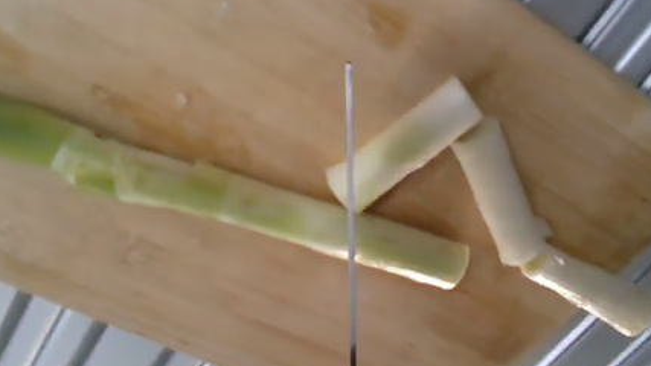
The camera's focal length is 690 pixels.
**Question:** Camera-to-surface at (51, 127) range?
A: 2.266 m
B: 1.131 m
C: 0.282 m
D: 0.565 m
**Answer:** C

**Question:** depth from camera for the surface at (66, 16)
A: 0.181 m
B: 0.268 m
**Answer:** B

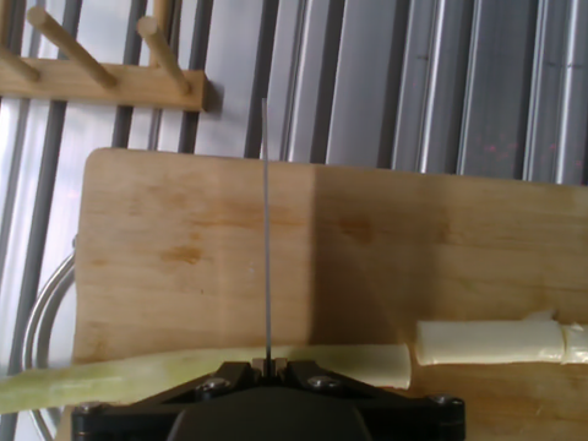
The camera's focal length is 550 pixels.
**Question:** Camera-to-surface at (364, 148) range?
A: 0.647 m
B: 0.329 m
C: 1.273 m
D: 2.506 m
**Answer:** B

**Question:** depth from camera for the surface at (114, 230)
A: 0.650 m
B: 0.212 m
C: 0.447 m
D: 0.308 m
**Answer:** D

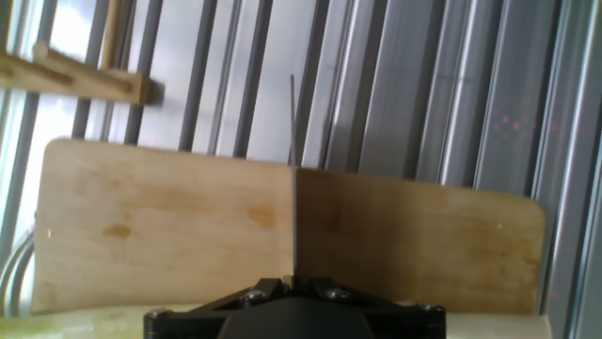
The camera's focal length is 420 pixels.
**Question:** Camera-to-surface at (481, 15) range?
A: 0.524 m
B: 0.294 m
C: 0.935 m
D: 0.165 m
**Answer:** B

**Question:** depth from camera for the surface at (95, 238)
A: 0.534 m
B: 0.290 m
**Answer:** B

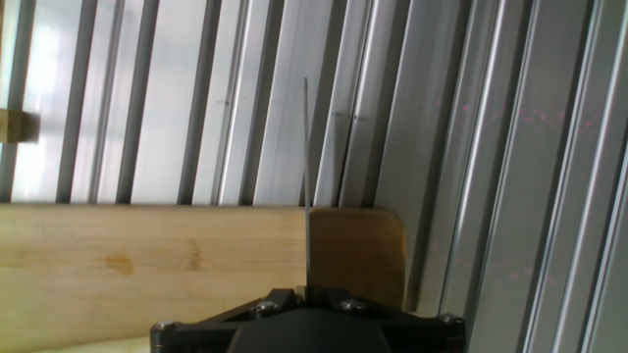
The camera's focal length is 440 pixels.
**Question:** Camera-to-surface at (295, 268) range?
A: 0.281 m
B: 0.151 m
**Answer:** A

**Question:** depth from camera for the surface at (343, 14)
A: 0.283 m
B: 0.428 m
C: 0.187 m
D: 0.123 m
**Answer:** A

